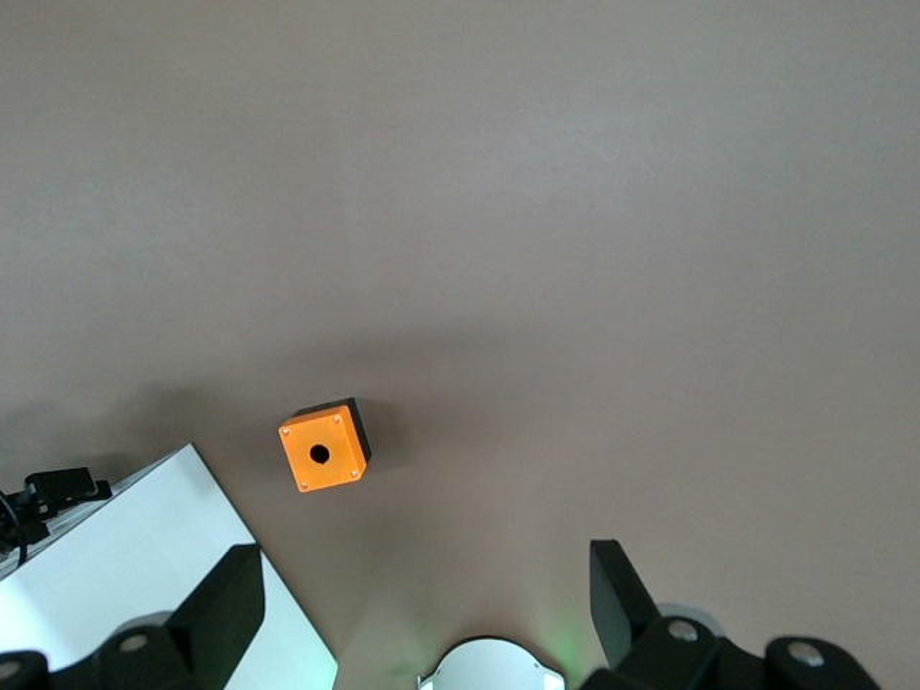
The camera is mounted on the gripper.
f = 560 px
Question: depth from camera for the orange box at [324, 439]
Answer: 59.4 centimeters.

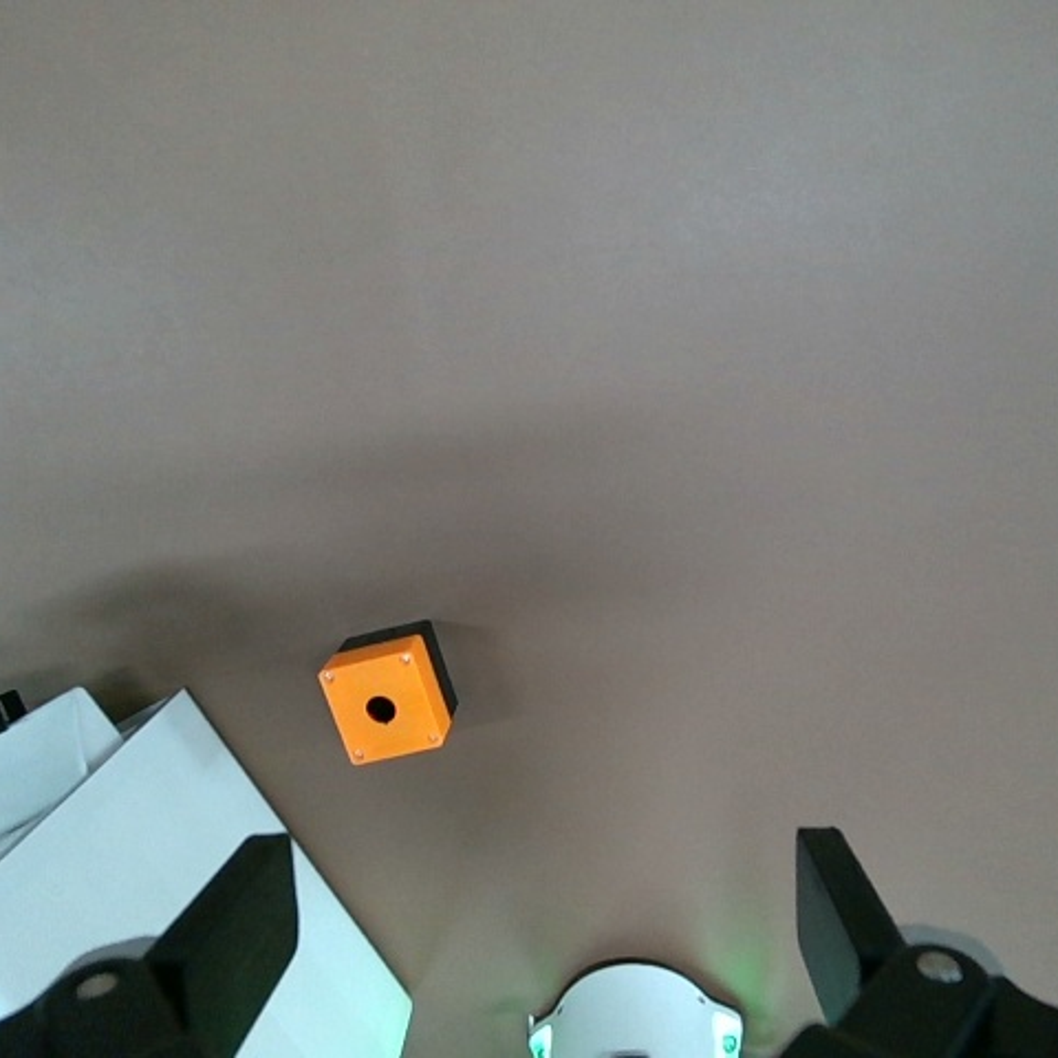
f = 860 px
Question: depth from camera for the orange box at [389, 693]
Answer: 60.9 centimeters.

